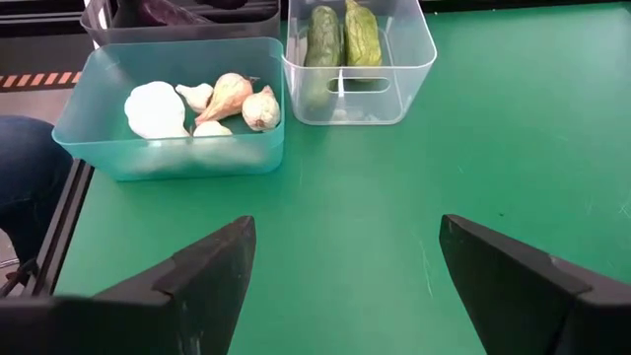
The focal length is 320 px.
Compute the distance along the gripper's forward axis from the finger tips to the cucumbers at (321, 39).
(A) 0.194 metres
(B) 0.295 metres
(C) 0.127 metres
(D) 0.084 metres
B
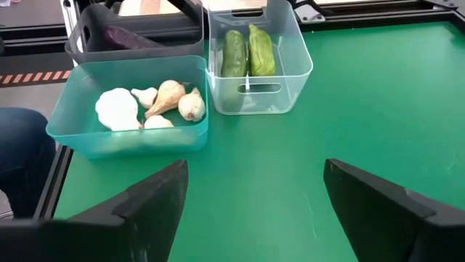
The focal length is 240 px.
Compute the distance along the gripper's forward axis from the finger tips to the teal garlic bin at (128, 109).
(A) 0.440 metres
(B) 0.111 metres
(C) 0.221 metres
C
